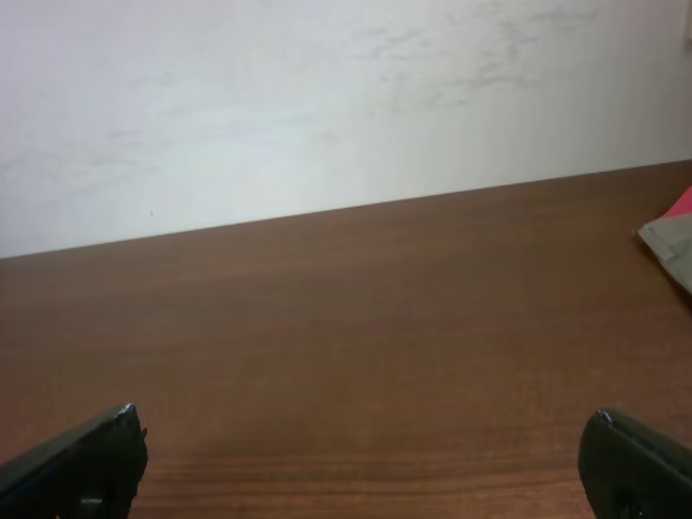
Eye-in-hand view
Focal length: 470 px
The image puts the spot at (568, 421) at a depth of 0.28 m.
The depth of the spot at (671, 387) is 0.29 m.
The spot at (381, 170) lies at roughly 0.60 m from the camera.
